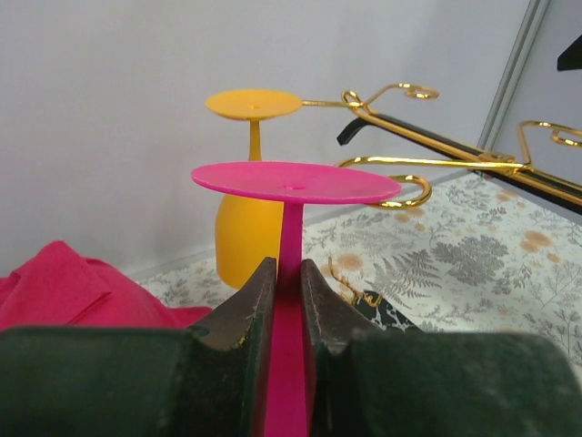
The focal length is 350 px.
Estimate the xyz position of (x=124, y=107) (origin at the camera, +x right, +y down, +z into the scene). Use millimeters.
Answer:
(-199, -135, 412)

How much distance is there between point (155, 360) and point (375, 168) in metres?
0.706

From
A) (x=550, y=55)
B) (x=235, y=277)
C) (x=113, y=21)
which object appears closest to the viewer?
(x=235, y=277)

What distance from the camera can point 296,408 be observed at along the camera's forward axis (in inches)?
4.95

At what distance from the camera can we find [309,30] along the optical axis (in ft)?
1.585

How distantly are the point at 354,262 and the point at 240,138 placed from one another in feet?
0.850

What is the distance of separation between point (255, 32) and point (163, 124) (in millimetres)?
166

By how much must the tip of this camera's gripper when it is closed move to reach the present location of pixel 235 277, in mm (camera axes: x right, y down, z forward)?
(-50, 32, 180)

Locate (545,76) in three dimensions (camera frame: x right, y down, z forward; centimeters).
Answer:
(51.9, -30.3, 72.0)

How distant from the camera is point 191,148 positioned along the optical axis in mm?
483

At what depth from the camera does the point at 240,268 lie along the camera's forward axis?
1.058ft

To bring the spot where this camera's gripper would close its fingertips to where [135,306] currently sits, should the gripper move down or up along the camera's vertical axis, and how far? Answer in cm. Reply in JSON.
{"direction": "down", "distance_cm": 6.2}

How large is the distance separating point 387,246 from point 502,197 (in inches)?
13.49

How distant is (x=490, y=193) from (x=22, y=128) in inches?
32.45

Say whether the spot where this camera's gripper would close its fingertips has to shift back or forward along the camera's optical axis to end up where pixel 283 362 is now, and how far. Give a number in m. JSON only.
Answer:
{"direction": "back", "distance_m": 0.022}

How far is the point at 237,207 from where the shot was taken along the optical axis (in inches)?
12.02

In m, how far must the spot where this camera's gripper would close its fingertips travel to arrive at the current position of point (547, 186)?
0.171

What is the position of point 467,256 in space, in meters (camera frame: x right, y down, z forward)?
(0.292, 0.055, 0.587)

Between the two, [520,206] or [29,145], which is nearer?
[29,145]

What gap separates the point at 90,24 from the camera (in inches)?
14.02

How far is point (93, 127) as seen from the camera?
0.406 m

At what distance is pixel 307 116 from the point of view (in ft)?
1.823

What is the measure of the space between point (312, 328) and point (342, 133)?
291 mm

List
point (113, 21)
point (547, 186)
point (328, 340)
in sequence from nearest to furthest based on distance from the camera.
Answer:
point (328, 340) < point (547, 186) < point (113, 21)

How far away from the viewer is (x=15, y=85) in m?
0.350

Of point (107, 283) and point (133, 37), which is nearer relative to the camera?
point (107, 283)

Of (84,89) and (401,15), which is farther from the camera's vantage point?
(401,15)
